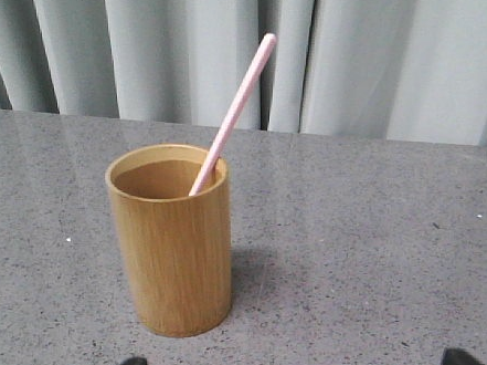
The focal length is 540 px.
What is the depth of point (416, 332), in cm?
44.3
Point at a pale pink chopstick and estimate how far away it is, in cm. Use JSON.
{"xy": [233, 113], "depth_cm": 38.4}
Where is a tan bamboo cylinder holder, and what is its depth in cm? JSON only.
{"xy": [172, 242], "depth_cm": 36.6}
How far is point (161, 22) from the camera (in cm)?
68.1
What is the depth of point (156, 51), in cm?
69.6
